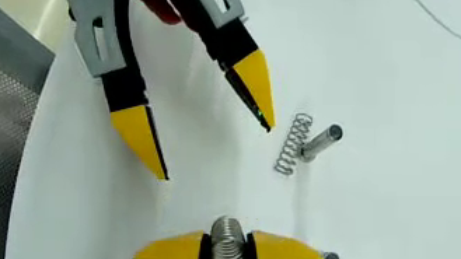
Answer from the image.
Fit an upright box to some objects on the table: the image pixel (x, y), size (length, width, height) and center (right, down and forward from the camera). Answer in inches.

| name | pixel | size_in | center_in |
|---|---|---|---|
| metal cylinder | [332, 135] | [0.5, 0.4, 2.3] | [2.5, 0.5, 8.5] |

